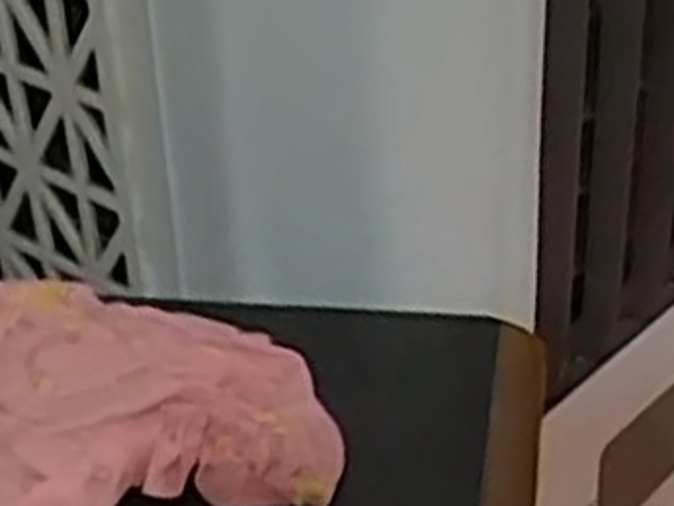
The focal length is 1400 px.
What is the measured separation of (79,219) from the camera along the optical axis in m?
0.777

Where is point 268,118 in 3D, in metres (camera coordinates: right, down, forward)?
(-0.034, -0.067, 0.701)

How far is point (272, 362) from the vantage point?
52.2cm

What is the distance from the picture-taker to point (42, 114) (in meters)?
0.751

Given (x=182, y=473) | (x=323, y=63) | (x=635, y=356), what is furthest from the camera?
(x=635, y=356)

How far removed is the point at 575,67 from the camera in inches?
27.51

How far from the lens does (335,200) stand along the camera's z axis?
0.726 m

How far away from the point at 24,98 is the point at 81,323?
0.902 ft

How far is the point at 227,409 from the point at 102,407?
1.70 inches

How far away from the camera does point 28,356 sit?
1.640ft

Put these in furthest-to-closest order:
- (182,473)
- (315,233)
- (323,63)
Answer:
1. (315,233)
2. (323,63)
3. (182,473)

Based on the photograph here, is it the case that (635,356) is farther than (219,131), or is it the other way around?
(635,356)

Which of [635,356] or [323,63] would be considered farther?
[635,356]

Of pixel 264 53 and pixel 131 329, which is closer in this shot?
pixel 131 329

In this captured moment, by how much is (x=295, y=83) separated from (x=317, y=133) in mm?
31

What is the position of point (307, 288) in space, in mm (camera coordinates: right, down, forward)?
(-16, 19, 755)

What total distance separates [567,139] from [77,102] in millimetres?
252

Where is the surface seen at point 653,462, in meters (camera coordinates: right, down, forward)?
(0.234, 0.155, 1.016)

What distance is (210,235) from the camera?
0.747m

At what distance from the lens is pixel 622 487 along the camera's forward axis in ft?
3.258

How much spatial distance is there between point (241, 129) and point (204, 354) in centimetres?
22.0

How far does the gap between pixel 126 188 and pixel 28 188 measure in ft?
0.256

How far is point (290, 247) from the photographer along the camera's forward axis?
2.446 ft
